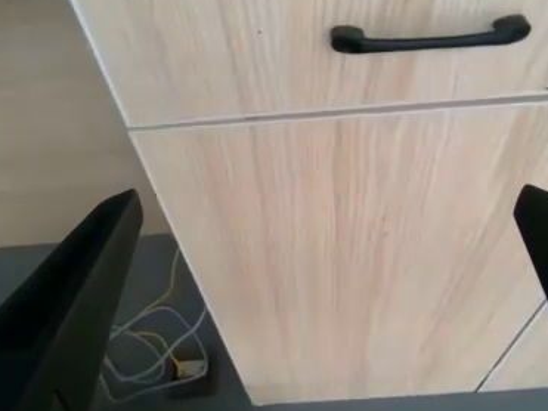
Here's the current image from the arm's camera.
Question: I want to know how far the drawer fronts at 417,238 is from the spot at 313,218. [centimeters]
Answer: 12.8

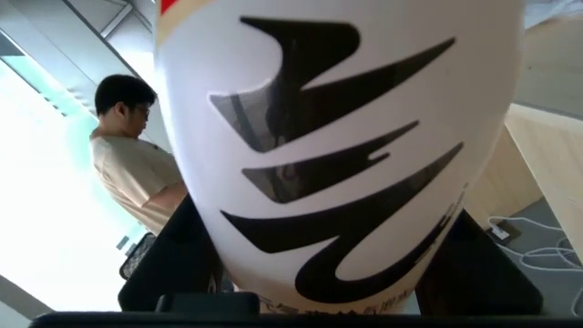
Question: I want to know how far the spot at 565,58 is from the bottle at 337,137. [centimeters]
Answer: 41.3

